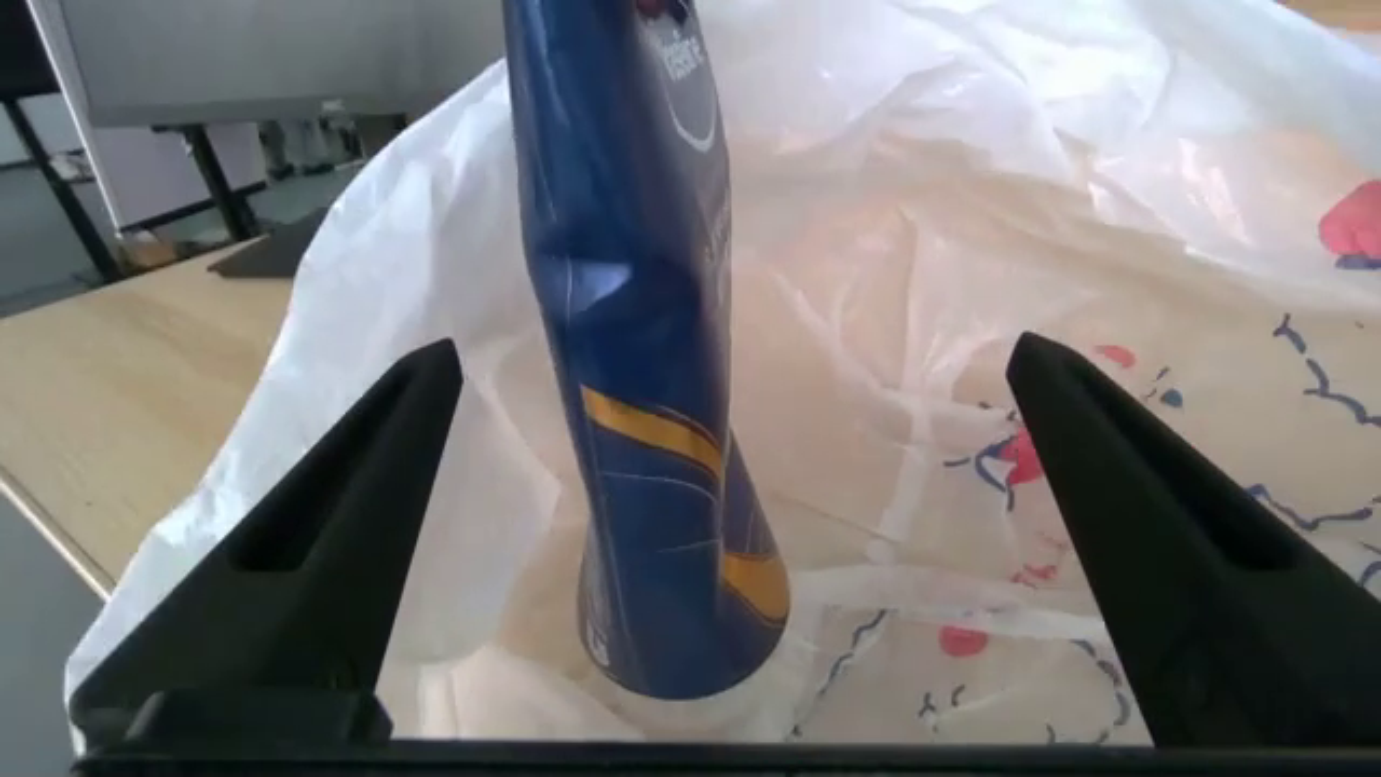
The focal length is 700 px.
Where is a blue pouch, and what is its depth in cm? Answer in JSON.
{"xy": [682, 594], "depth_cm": 12.0}
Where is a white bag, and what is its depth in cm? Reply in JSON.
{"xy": [1062, 169], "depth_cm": 21.6}
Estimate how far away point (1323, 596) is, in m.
0.070
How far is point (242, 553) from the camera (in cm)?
7.6
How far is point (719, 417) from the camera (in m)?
0.112
